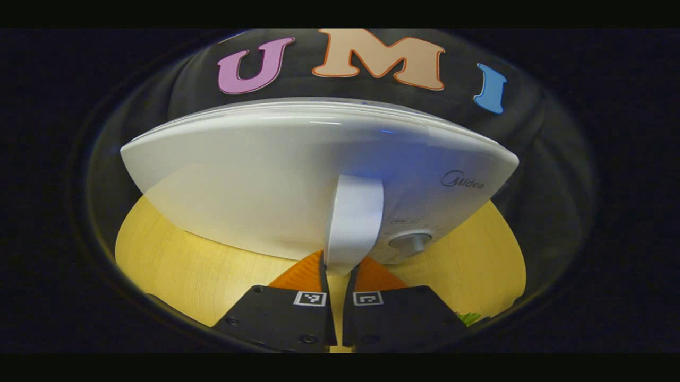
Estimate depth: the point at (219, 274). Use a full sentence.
The point at (219, 274) is at a depth of 0.179 m.
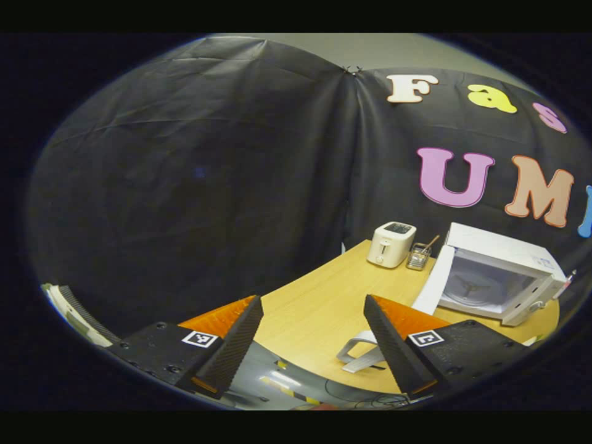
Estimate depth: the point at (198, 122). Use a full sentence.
The point at (198, 122) is at a depth of 0.418 m.
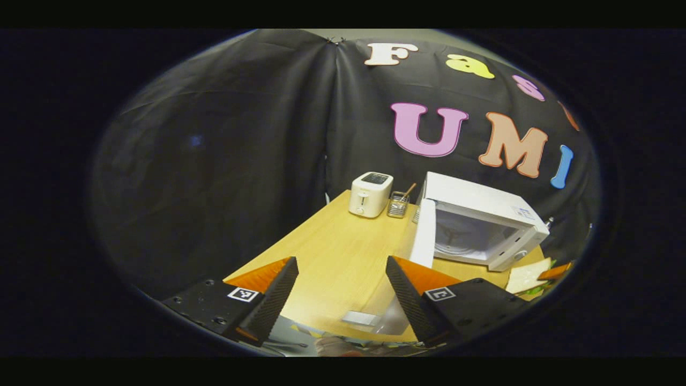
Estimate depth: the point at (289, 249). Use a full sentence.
The point at (289, 249) is at a depth of 0.455 m.
